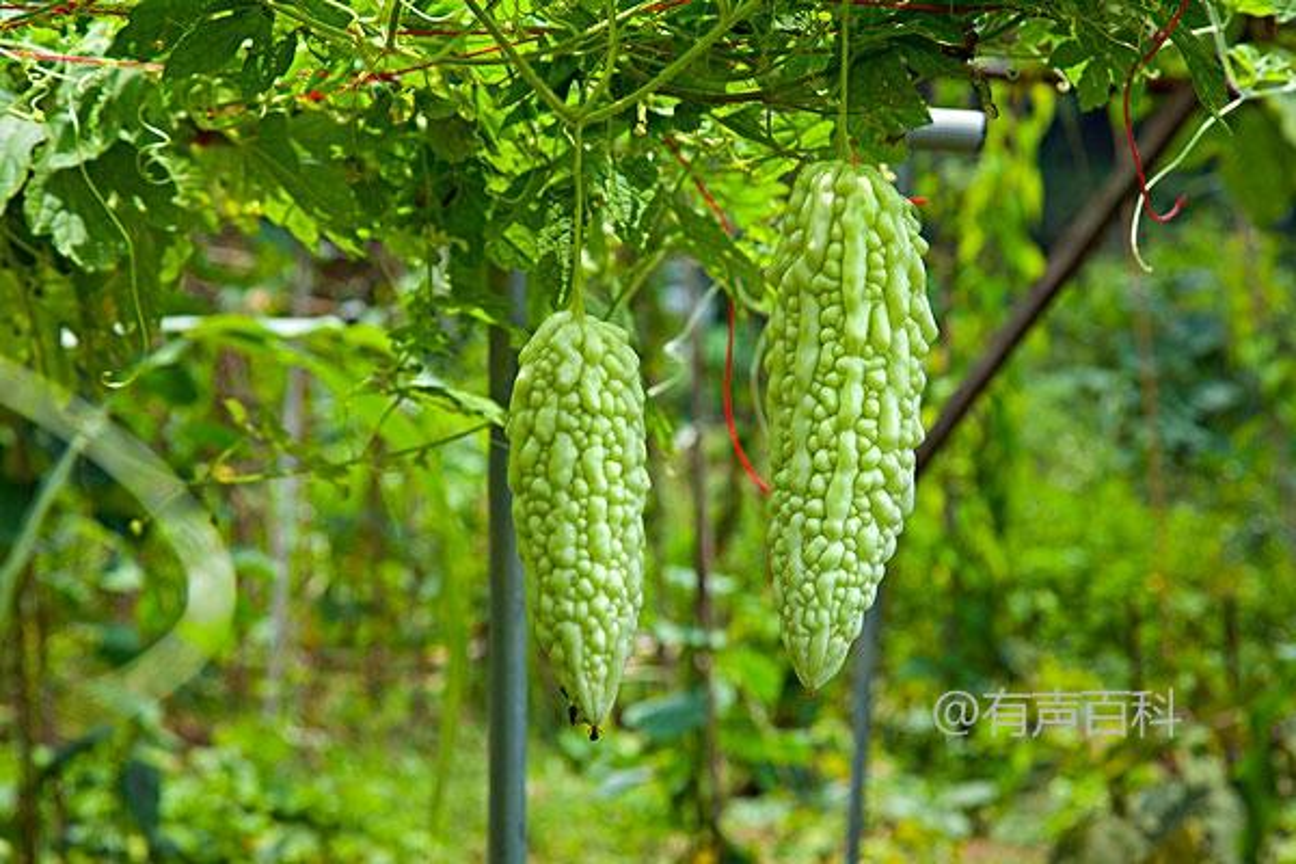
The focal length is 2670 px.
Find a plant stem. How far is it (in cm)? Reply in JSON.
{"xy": [577, 223], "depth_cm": 121.8}
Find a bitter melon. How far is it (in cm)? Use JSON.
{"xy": [843, 400], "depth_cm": 116.1}
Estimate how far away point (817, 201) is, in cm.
116.9
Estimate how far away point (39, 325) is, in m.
1.760
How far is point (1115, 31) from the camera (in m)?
1.322
